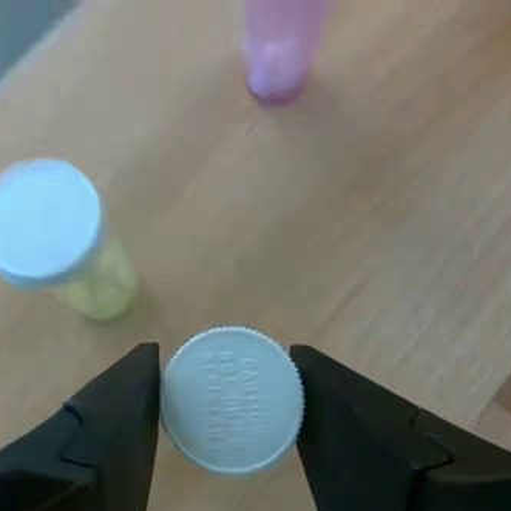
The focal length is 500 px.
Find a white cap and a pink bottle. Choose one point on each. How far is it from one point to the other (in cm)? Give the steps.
White cap: pixel (233, 388), depth ≈ 8.9 cm
Pink bottle: pixel (281, 45), depth ≈ 14.9 cm
Gap across the image ≈ 9.2 cm
Depth gap = 14.9 − 8.9 = 6.0 cm
Straight-line distance = √(gap across the image² + depth gap²) = √(9.2² + 6.0²) = 11.0 cm
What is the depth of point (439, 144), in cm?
16.1
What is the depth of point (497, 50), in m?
0.167
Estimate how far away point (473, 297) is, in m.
0.148
